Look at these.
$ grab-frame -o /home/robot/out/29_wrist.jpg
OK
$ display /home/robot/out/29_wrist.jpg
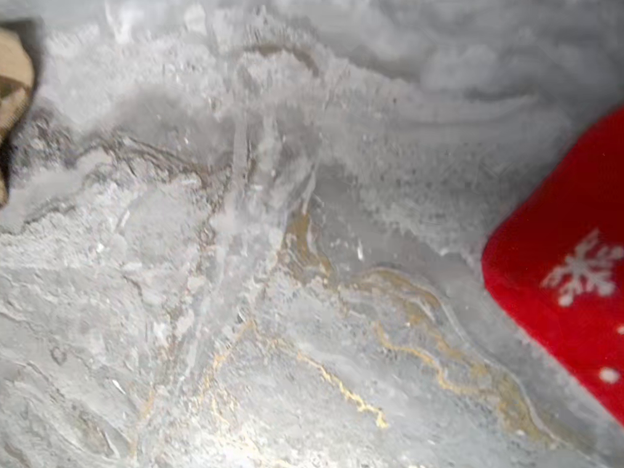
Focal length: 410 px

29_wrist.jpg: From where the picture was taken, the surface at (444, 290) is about 181 mm away.
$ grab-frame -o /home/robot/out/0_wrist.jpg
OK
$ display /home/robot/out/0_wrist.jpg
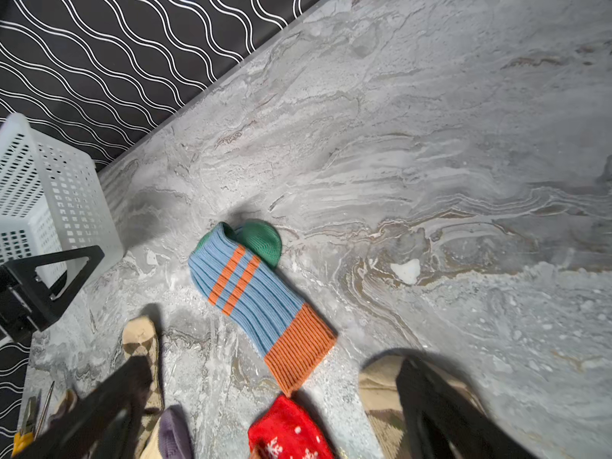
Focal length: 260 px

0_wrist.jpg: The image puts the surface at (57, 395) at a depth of 419 mm.
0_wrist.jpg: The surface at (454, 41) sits 236 mm from the camera.
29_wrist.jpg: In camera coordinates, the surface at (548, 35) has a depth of 175 mm.
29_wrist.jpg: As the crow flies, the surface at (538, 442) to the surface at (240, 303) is 127 mm.
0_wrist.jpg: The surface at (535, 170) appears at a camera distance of 195 mm.
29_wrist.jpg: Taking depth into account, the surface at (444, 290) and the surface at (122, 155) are 174 mm apart.
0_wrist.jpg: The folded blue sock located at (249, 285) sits 260 mm from the camera.
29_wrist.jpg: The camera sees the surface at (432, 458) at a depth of 181 mm.
